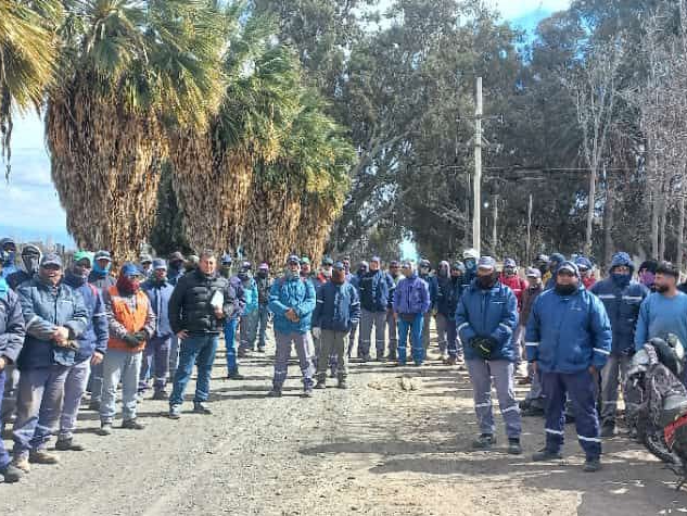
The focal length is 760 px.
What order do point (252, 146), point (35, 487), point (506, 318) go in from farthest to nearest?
point (252, 146)
point (506, 318)
point (35, 487)

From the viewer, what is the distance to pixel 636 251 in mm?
39017

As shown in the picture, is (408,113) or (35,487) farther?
(408,113)

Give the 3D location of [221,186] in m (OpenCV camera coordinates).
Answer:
(-2.99, -1.76, 18.64)

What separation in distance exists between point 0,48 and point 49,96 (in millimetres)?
3988

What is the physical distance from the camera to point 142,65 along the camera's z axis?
44.0ft

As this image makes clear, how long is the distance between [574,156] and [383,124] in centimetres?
1030

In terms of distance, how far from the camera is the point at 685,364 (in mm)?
7007

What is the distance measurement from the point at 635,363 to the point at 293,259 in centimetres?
541

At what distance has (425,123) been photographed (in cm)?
3785

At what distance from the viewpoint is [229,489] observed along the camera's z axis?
20.9 feet

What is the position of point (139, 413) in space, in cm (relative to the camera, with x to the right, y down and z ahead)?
(-256, 195, 952)

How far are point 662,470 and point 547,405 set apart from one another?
1.16 m

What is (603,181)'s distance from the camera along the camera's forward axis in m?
39.1

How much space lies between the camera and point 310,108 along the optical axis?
964 inches

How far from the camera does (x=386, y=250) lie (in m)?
46.7

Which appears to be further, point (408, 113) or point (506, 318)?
point (408, 113)

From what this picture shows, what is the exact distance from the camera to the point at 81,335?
709 centimetres

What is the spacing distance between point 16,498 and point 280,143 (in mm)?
15894

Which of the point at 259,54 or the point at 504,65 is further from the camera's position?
the point at 504,65

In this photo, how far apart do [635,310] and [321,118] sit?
56.0ft

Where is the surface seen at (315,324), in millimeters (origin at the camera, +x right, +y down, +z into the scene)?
(-427, 1005, 11495)

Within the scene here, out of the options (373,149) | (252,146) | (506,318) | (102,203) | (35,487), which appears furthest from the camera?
(373,149)
